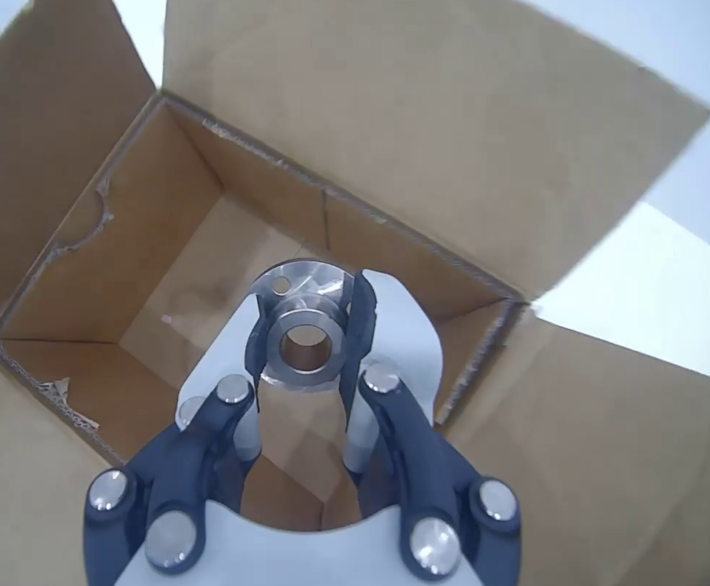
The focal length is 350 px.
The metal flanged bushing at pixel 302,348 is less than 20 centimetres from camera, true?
yes
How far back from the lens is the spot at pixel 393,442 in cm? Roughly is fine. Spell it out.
eight centimetres
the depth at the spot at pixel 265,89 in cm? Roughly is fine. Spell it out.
twenty centimetres
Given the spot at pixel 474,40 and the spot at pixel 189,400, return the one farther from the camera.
the spot at pixel 474,40
